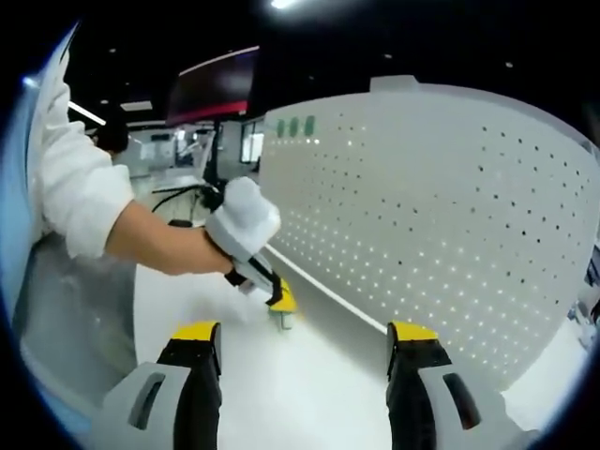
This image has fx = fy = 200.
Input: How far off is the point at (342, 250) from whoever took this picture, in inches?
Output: 13.4 inches
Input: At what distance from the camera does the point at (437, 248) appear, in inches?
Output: 8.4 inches
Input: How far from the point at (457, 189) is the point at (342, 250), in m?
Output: 0.213 meters
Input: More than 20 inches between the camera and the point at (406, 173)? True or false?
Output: False
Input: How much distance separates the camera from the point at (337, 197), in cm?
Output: 33.2 centimeters
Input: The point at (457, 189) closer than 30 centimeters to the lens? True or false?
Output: True
